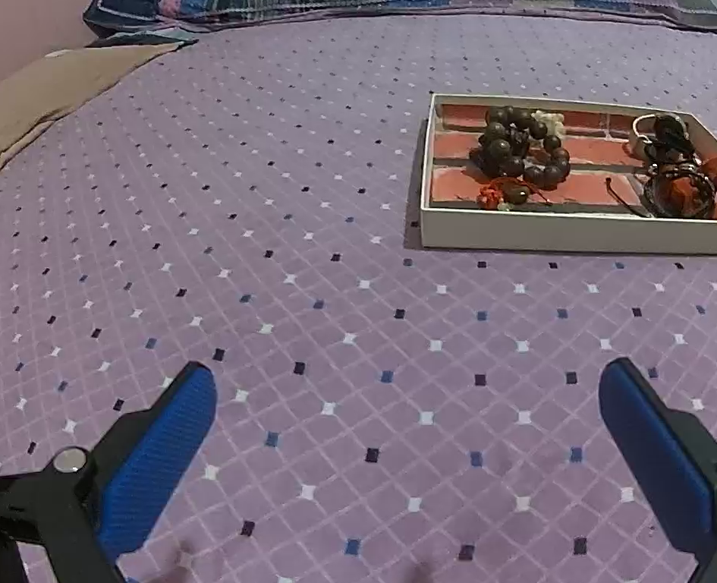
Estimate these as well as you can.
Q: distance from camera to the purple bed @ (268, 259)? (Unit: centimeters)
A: 35.4cm
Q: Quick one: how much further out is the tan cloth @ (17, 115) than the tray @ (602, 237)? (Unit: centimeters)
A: 35.7cm
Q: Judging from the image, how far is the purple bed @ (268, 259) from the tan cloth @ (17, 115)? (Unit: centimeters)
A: 72.7cm
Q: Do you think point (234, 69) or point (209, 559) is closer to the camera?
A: point (209, 559)
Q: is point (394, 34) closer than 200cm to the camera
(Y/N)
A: Y
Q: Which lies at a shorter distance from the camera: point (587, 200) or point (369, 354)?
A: point (369, 354)
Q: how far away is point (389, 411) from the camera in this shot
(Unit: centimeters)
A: 25.2cm
